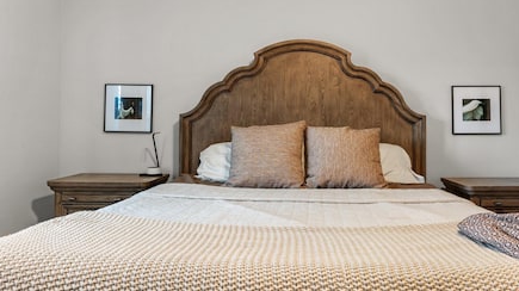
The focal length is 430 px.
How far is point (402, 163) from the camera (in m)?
2.873
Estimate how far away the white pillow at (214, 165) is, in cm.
286.3
